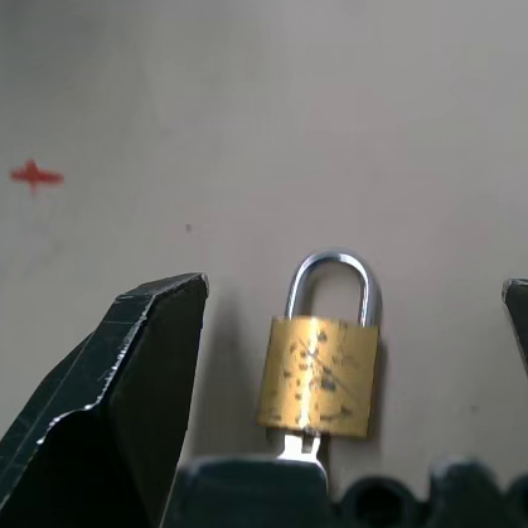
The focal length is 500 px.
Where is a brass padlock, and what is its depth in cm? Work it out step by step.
Pixel: (318, 374)
Edge pixels: (270, 337), (377, 351)
Size in pixels = sqrt((377 - 270)^2 + (351 - 337)^2) = 108 px
Physical size ≈ 2.2 cm
Distance from the camera = focal length * physical size / size in pixels = 500 * 2.2 / 108 = 10.2 cm
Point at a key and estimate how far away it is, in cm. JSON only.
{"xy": [303, 442], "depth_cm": 10.1}
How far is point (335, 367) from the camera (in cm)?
9.8
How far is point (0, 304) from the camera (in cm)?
12.3
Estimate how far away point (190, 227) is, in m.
0.13
